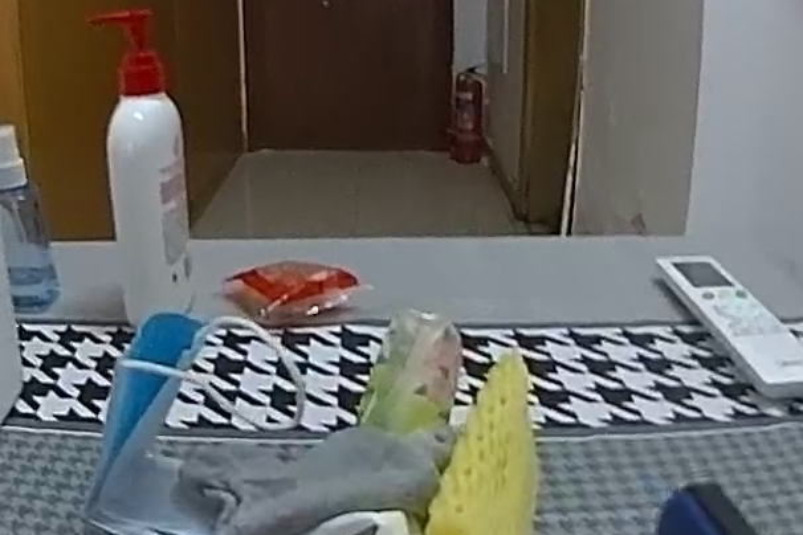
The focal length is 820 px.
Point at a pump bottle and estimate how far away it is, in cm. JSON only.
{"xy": [149, 175], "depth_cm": 48.1}
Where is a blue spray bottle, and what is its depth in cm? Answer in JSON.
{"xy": [23, 228], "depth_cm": 53.4}
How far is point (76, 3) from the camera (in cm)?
175.2
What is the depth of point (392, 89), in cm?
395.6
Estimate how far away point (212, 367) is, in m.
0.469
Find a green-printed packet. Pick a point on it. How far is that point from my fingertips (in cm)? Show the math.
Where the fingertips would meet: at (326, 479), depth ≈ 12.9 cm
Green-printed packet: at (414, 374), depth ≈ 34.8 cm
Forward = object depth - fingertip depth = 34.8 - 12.9 = 21.9 cm
Right of the fingertips ≈ 4.0 cm
Down from the fingertips ≈ 1.5 cm
Distance = √(forward² + right² + down²) = √(21.9² + 4.0² + 1.5²) = 22.3 cm
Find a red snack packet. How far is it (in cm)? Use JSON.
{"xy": [294, 288], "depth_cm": 51.7}
